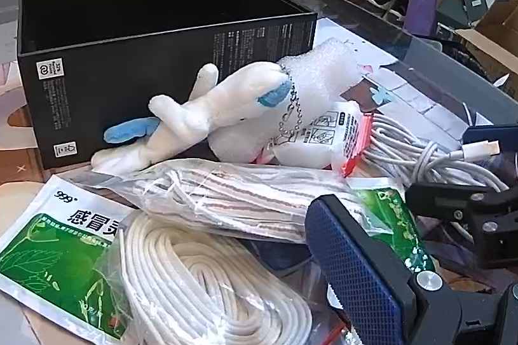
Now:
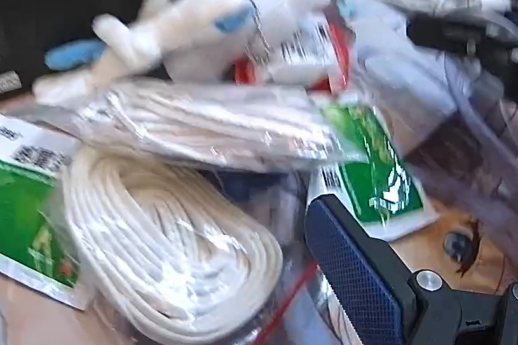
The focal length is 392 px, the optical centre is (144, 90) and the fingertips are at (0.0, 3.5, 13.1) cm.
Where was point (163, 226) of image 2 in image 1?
[208, 288]
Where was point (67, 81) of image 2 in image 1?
[122, 153]
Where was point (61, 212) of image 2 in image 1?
[117, 271]
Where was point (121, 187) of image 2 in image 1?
[172, 253]
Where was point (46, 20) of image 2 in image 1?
[107, 97]
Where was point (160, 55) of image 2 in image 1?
[208, 129]
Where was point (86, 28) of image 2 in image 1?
[143, 108]
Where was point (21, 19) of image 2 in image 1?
[85, 92]
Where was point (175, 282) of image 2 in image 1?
[216, 337]
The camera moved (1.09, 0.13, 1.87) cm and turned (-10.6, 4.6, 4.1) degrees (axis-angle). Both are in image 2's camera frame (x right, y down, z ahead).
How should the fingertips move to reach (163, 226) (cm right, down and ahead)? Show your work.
Match in image 1: (208, 288)
Lens distortion: too large to triangulate
Depth by eye ≈ 12.9 cm
Right of the camera ≈ 0.6 cm
Down from the camera ≈ 4.7 cm
From the fingertips = (right, down, depth) - fingertips = (0.6, 4.7, 12.9) - (0.0, 3.5, 13.1) = (0.6, 1.2, -0.2) cm
Would the fingertips close on that exact spot? maybe
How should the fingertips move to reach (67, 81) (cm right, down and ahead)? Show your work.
Match in image 1: (122, 153)
Lens distortion: small
Without the rotation = (122, 153) rotated by (10.6, -4.6, -4.1) degrees = (93, 83)
Parallax in x = 93 - 67 = 26 px
Pixels from centre = 93 - 144 = -51 px
Depth = (focal length * move right - pixels from centre * move ahead) / parallax = (392 * 1.09 - (-51) * 1.87) / 26 = (427.28 - (-95.37)) / 26 = 522.65 / 26 = 20.1 cm
Right of the camera ≈ -4.1 cm
Down from the camera ≈ -0.5 cm
From the fingertips = (right, down, depth) - fingertips = (-4.1, -0.5, 20.1) - (0.0, 3.5, 13.1) = (-4.1, -4.0, 7.0) cm
Would the fingertips close on that exact spot? no
